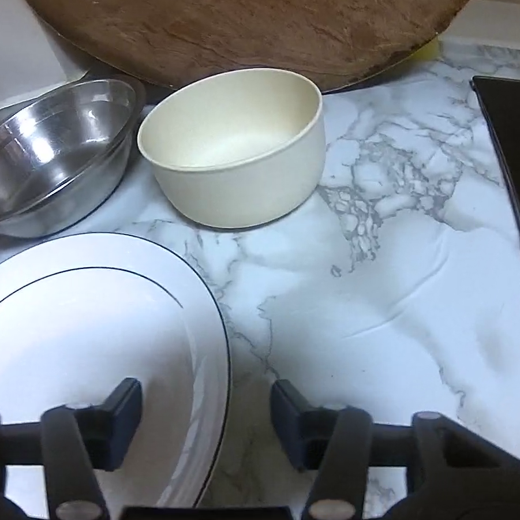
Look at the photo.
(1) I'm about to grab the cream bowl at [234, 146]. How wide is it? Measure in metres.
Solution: 0.095
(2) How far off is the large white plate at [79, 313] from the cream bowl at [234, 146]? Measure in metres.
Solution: 0.158
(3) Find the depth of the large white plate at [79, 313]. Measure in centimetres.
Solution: 23.5
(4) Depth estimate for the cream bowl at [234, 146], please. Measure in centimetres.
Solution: 29.5
